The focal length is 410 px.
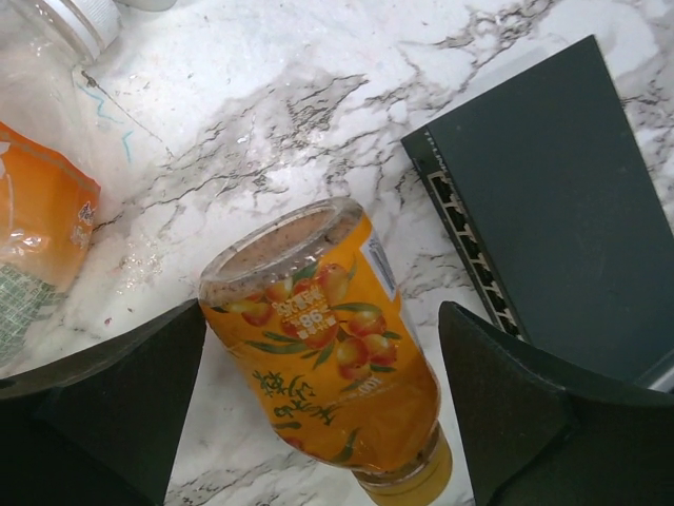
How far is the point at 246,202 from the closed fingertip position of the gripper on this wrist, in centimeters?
5.7

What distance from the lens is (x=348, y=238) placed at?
4.57 inches

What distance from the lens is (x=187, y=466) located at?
0.549ft

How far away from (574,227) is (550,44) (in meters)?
0.10

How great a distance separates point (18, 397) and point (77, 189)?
0.08 metres

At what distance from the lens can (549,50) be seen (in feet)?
0.69

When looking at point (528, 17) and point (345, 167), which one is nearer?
point (345, 167)

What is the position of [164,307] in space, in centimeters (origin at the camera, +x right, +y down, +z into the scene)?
(-7.0, 2.0, 16.3)

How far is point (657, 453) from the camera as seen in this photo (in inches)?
2.04

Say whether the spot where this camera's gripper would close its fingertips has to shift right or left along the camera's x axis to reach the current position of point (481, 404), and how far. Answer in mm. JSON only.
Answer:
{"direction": "right", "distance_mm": 43}

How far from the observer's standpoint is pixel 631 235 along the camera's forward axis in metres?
0.20

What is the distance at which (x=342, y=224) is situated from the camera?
12.0cm

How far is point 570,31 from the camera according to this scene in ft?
0.71

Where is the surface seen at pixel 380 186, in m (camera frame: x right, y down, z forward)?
(0.018, -0.033, 0.188)

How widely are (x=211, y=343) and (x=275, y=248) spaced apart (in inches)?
2.50

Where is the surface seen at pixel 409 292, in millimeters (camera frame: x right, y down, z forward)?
(32, 16, 193)

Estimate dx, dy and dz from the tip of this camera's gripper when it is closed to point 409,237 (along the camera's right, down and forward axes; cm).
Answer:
(3.9, -2.8, 4.3)

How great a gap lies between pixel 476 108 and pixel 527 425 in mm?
134

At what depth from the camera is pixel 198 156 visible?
0.17m

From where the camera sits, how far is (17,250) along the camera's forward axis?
11.1cm

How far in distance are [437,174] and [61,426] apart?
154mm

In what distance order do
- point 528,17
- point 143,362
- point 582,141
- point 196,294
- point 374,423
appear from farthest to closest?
point 528,17 > point 582,141 > point 196,294 > point 374,423 > point 143,362

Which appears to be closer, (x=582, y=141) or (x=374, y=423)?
(x=374, y=423)

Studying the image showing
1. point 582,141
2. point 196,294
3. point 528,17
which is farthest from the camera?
point 528,17

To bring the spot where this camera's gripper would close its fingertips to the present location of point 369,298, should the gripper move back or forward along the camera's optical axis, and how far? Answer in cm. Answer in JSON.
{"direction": "back", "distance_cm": 3.0}

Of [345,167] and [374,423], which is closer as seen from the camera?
[374,423]

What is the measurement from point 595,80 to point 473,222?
0.303 feet
